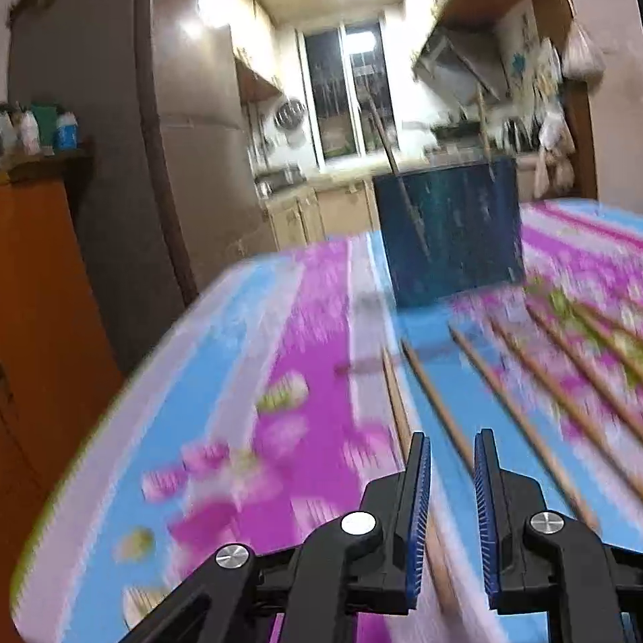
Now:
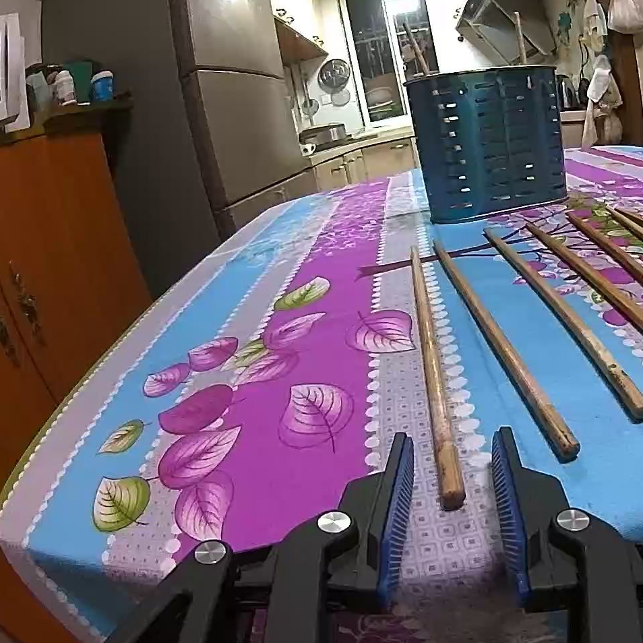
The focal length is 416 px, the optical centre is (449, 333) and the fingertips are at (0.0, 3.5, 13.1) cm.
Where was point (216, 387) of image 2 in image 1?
[220, 505]
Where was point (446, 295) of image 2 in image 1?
[421, 410]
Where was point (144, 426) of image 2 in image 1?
[155, 535]
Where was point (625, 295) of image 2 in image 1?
[582, 407]
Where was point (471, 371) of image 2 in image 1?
[451, 495]
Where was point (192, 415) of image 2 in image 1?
[201, 530]
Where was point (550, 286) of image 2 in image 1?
[514, 399]
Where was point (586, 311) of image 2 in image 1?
[547, 426]
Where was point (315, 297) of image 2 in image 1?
[296, 402]
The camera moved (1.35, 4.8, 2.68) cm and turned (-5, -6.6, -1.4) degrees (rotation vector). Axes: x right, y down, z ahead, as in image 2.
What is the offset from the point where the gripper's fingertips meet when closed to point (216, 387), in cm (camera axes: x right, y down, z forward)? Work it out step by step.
Same point in image 1: (220, 505)
Lens distortion: too large to triangulate
Depth ≈ 20.1 cm
Right of the camera ≈ -12.8 cm
Down from the camera ≈ 3.0 cm
Offset = (right, down, depth) - fingertips = (-12.8, 3.0, 20.1) - (0.0, 3.5, 13.1) = (-12.8, -0.5, 7.0) cm
Between the fingers? no
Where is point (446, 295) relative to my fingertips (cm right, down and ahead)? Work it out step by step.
Same point in image 1: (421, 410)
Lens distortion: small
With the camera's turn undone = (421, 410) rotated by (5, 6.6, 1.4) degrees = (468, 373)
Disparity in y = 373 - 295 = 78 px
Pixels from centre = 373 - 333 = 40 px
Depth = (focal length * move down - pixels from centre * move ahead) / disparity = (416 * 4.8 - 40 * 2.68) / 78 = (1996.8 - 107.2) / 78 = 1889.6 / 78 = 24.2 cm
Right of the camera = (x - centre x) * depth / focal length = (446 - 449) * 24.2 / 416 = -0.2 cm
Down from the camera = (y - centre y) * depth / focal length = (295 - 333) * 24.2 / 416 = -2.2 cm
Offset = (right, down, depth) - fingertips = (-0.2, -2.2, 24.2) - (0.0, 3.5, 13.1) = (-0.2, -5.7, 11.1) cm
Between the fingers? no
